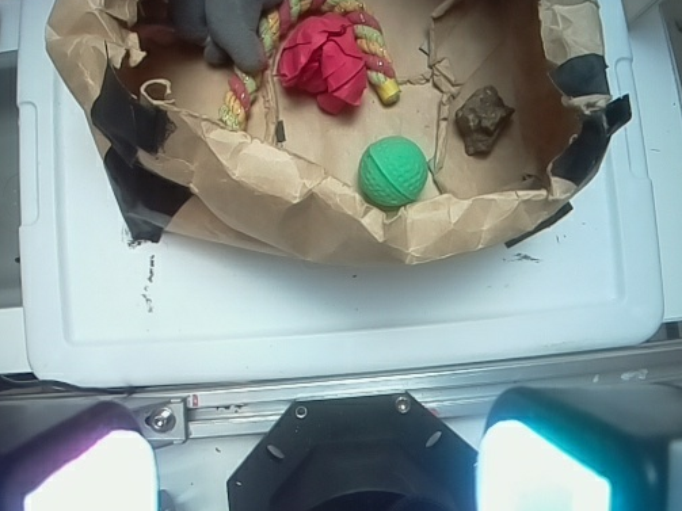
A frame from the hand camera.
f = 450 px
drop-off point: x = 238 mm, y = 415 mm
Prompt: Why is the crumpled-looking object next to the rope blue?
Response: It isn't blue; the crumpled-looking object by the rope is a pinkish red.

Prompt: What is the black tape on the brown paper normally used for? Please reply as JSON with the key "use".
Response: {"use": "sticking things together or holding them in place"}

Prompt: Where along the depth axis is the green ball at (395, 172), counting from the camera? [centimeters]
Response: 26.9

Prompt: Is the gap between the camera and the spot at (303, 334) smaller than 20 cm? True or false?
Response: false

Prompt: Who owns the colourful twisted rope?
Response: I can't tell from the photo who owns the rope.

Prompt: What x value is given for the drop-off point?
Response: The x value given for the drop-off point is 238 mm.

